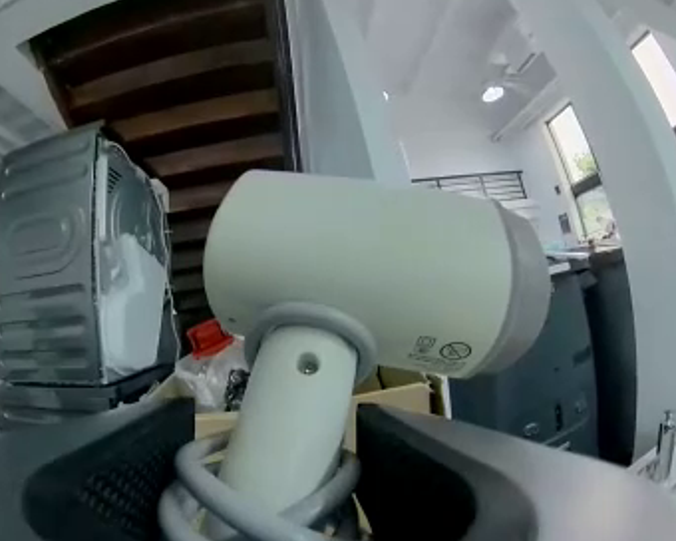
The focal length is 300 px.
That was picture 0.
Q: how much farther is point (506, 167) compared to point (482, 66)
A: 1.68 metres
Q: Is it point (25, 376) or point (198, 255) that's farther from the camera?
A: Point (198, 255)
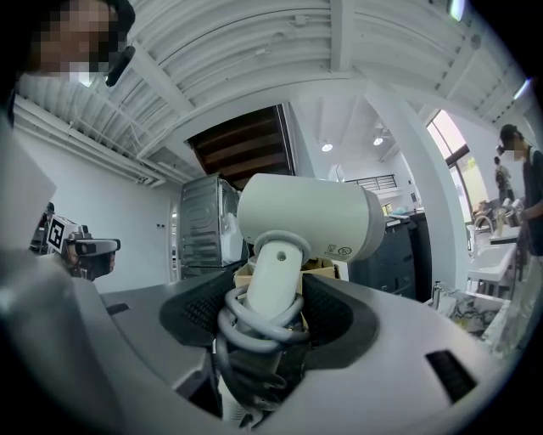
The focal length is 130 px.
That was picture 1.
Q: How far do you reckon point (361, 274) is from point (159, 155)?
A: 2.95 metres
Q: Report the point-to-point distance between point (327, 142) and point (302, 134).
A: 5.41 metres
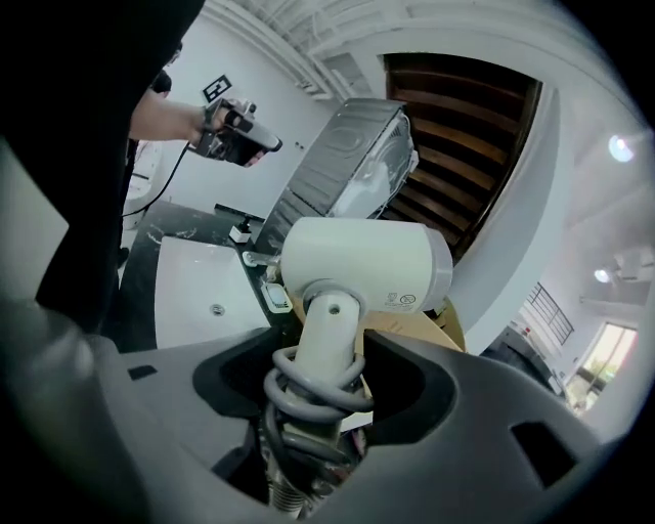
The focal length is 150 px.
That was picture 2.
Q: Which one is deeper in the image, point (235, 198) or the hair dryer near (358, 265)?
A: Point (235, 198)
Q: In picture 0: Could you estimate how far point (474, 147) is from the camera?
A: 6.46 metres
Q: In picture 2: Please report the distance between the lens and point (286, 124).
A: 1.86 metres
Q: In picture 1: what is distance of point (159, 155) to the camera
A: 1.57 metres
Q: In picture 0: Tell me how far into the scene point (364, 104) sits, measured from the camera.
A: 0.78 metres
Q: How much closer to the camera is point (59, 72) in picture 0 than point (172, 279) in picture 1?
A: 1.11 metres
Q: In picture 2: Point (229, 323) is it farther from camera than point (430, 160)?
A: No
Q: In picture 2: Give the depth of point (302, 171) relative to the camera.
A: 0.96 metres
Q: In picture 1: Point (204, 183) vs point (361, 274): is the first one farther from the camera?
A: Yes
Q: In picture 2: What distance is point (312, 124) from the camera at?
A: 2.06 metres
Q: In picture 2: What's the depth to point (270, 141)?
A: 0.20 metres
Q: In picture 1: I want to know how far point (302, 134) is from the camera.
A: 0.94 metres
